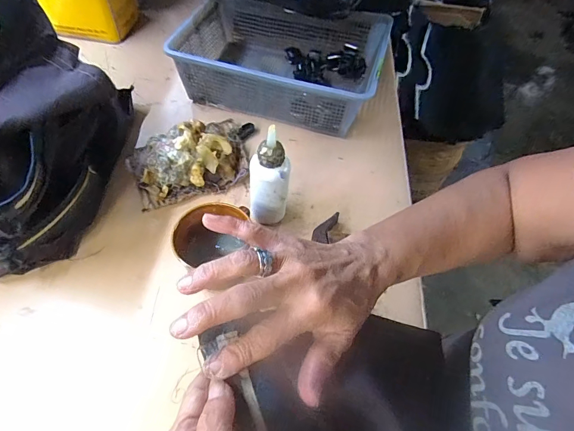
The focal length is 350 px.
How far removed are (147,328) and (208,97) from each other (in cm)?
36.4

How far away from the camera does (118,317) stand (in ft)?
1.243

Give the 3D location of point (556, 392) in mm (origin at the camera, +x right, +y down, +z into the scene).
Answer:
(151, 100, 204)

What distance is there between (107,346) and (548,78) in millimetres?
2486

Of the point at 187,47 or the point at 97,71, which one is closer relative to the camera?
the point at 97,71

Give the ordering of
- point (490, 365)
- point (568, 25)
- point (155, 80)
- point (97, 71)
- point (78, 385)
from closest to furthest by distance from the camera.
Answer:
1. point (490, 365)
2. point (78, 385)
3. point (97, 71)
4. point (155, 80)
5. point (568, 25)

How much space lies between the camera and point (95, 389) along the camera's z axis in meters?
0.337

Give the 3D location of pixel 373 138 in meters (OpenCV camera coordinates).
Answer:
(0.132, -0.118, 0.571)

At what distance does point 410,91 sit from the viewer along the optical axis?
119.6 centimetres

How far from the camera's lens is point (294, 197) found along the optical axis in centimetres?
49.0

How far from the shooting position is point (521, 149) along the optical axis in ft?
6.068

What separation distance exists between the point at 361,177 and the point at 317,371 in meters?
0.360

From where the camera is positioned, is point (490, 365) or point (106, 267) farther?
point (106, 267)

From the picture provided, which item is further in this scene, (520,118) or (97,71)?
(520,118)

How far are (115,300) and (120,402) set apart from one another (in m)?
0.112

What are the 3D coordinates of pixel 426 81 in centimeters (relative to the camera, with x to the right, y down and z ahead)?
(44.4, -42.9, 121.5)

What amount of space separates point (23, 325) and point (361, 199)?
0.438 m

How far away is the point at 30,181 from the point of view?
1.058ft

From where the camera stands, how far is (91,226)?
43.4cm

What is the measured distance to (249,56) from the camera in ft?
2.180

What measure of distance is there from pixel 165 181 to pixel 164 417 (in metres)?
0.277

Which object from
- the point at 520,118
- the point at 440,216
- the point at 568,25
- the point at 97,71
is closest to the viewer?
the point at 440,216

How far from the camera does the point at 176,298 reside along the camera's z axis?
38.4 cm
